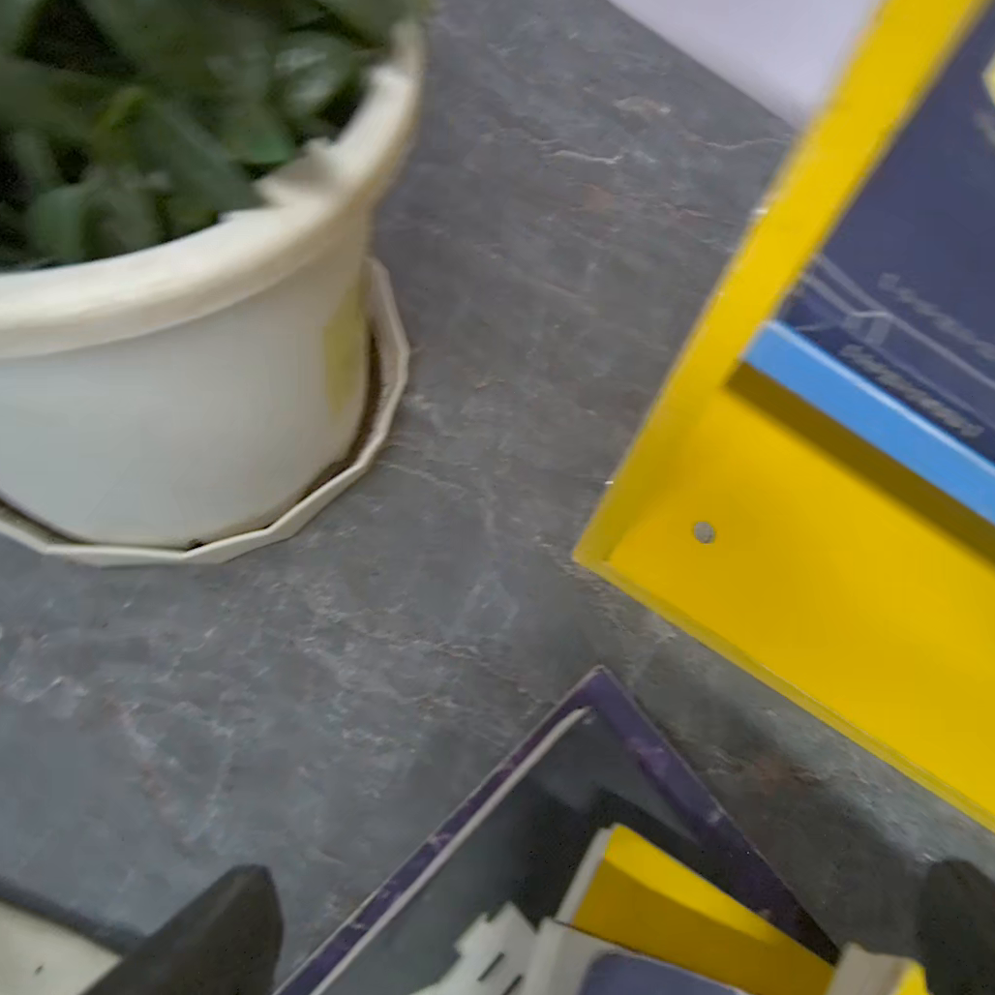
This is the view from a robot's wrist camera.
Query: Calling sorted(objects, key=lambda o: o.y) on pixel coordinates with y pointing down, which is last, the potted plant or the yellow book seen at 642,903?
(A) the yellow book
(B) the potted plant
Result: A
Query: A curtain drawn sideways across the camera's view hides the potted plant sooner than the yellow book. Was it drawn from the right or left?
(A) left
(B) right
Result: A
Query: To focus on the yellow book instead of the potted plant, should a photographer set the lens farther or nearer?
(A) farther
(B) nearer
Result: A
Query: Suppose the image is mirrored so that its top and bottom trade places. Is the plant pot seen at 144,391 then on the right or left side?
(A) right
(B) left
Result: B
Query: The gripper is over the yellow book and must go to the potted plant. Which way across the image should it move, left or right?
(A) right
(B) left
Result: B
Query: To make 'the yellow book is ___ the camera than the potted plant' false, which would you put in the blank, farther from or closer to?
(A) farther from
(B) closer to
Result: B
